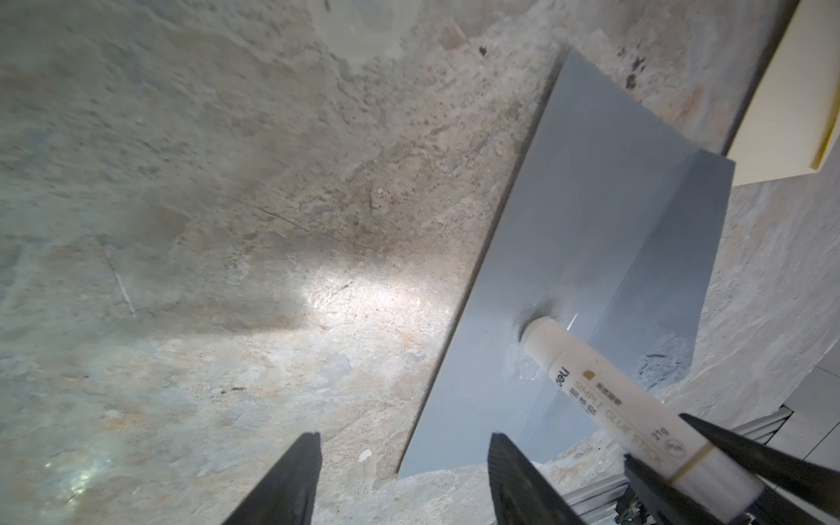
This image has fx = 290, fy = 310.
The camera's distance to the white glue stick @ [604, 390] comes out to 0.130 metres.
